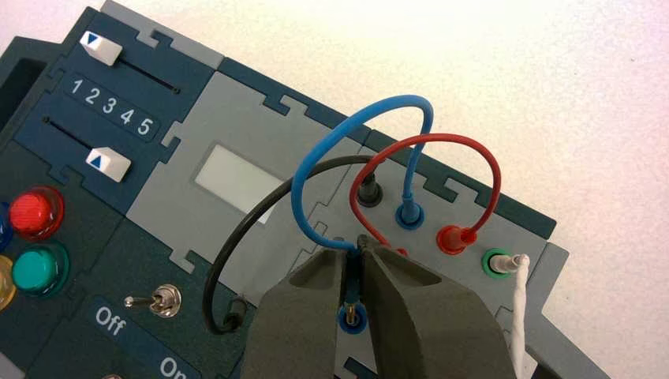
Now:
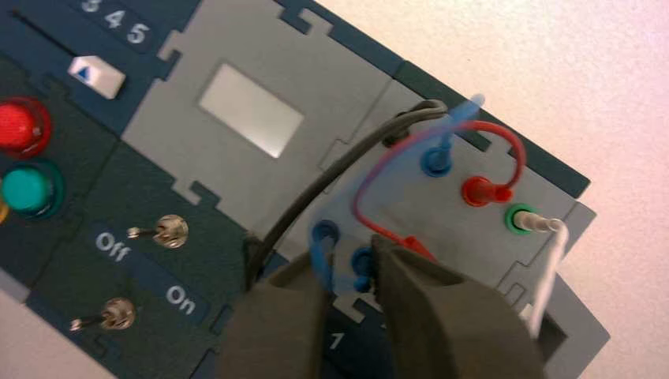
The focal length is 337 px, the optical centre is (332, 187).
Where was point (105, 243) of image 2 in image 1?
[103, 318]
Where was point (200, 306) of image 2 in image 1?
[193, 377]
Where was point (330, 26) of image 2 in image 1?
[305, 107]
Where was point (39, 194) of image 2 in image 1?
[46, 273]
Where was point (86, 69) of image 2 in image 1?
[98, 159]
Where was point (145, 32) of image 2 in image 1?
[150, 125]
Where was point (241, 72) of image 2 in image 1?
[232, 151]
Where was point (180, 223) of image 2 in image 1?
[174, 292]
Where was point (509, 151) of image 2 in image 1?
[475, 201]
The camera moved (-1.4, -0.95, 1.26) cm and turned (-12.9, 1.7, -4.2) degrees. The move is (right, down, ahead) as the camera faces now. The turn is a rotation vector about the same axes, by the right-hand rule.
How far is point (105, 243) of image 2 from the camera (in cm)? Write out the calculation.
In image 1: (103, 318)
Lens distortion: small
Without the rotation = (103, 318) rotated by (12.9, -1.7, 4.2) degrees = (95, 222)
Shift in y = 222 - 243 = -21 px
Pixels from centre = 222 - 187 = 35 px
Depth = (focal length * move down - pixels from centre * move ahead) / shift = (337 * (-0.95) - 35 * 1.26) / (-21) = (-320.15 - 44.1) / (-21) = -364.25 / (-21) = 17.3 cm
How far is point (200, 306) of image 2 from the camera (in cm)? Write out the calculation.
In image 1: (193, 377)
Lens distortion: small
Without the rotation = (193, 377) rotated by (12.9, -1.7, 4.2) degrees = (184, 279)
Shift in y = 279 - 306 = -27 px
Pixels from centre = 279 - 187 = 92 px
Depth = (focal length * move down - pixels from centre * move ahead) / shift = (337 * (-0.95) - 92 * 1.26) / (-27) = (-320.15 - 115.92) / (-27) = -436.07 / (-27) = 16.2 cm
